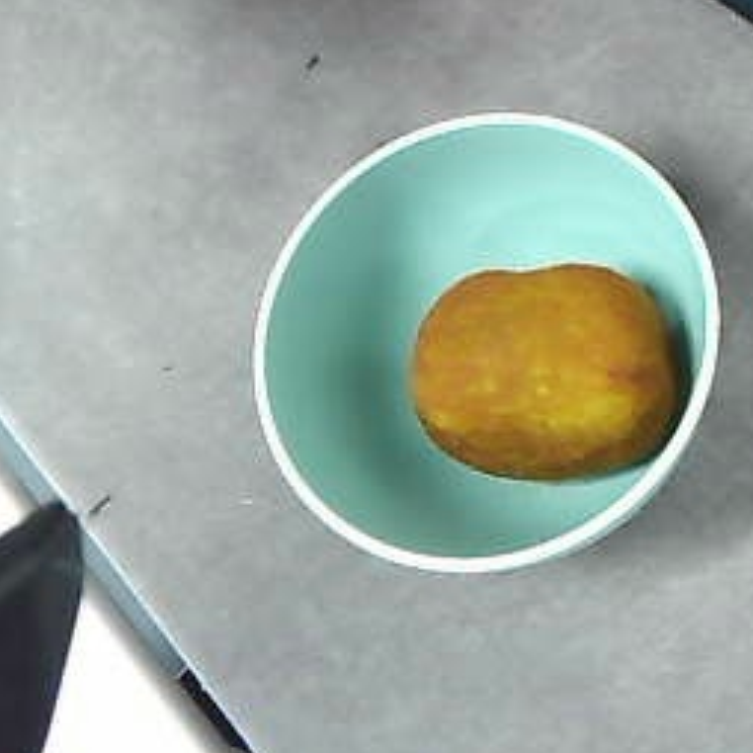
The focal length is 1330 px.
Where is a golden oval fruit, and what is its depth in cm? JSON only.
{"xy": [543, 369], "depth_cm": 33.5}
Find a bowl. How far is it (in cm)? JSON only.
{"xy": [354, 318], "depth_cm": 37.5}
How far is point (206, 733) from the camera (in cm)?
36.9
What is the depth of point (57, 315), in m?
0.437
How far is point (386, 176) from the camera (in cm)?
36.5
